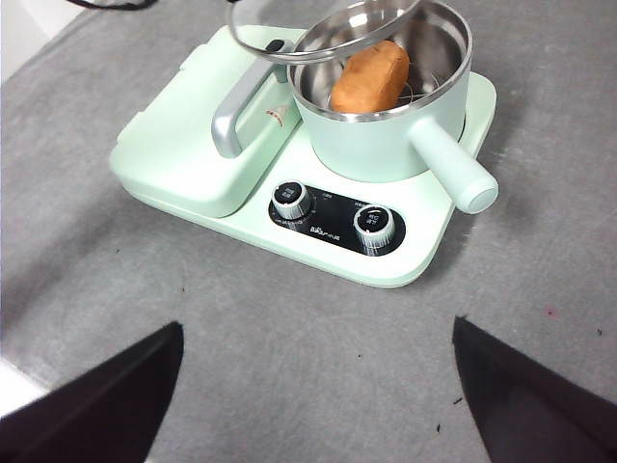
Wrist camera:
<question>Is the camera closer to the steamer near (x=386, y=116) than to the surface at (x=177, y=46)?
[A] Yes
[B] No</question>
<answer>[A] Yes</answer>
